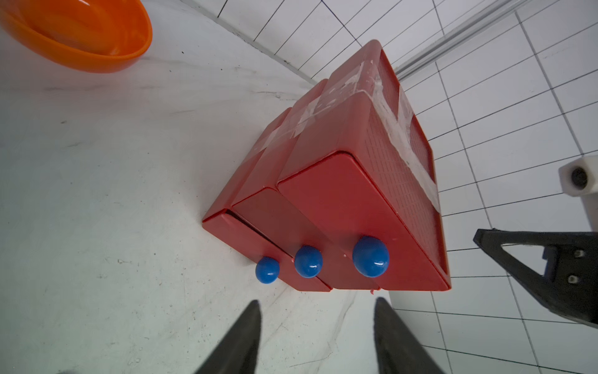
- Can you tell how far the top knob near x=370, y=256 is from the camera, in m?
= 0.169
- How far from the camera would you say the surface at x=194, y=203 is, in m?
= 0.265
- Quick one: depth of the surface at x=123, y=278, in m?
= 0.199
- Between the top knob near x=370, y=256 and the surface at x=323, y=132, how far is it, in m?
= 0.100
